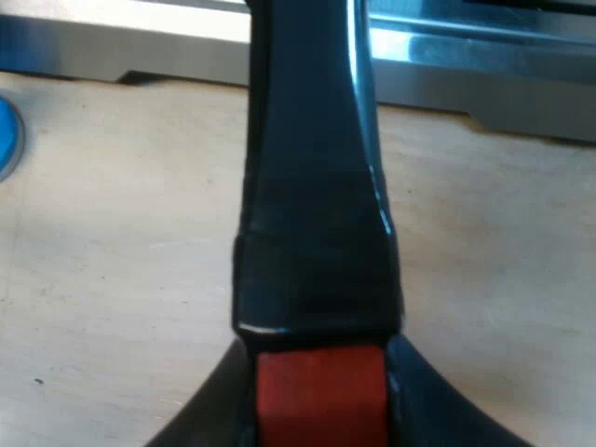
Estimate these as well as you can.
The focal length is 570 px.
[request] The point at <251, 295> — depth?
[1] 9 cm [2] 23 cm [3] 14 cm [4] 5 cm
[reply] 1
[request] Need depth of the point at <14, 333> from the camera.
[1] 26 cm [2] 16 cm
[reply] 1
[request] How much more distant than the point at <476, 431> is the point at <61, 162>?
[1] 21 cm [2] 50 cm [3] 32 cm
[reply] 1
